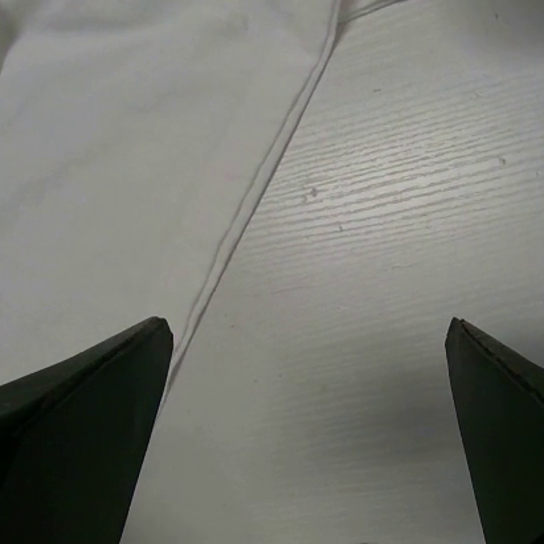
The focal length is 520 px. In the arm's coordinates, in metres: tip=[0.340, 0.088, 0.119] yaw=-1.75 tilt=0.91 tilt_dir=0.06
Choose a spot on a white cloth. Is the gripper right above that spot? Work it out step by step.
White cloth: at (160, 72)
Going straight down, the gripper lands at: (380, 308)
Gap right in the picture ≈ -0.119 m
Gap up in the picture ≈ 0.125 m
Picture right, in the arm's axes = (cos(yaw), sin(yaw)) = (cos(-1.75), sin(-1.75)) = (-0.178, -0.984)
Picture up, in the arm's axes = (-sin(yaw), cos(yaw)) = (0.984, -0.178)
Move = gap right · picture right + gap up · picture up = -0.119 · (-0.178, -0.984) + 0.125 · (0.984, -0.178) = (0.144, 0.095) m
Goal = tip + move = (0.340, 0.088) + (0.144, 0.095) = (0.484, 0.183) m
Length of the move = √(0.144² + 0.095²) = 0.173 m
Lined up (within 0.02 m)? 0.173 ≥ 0.02, so no
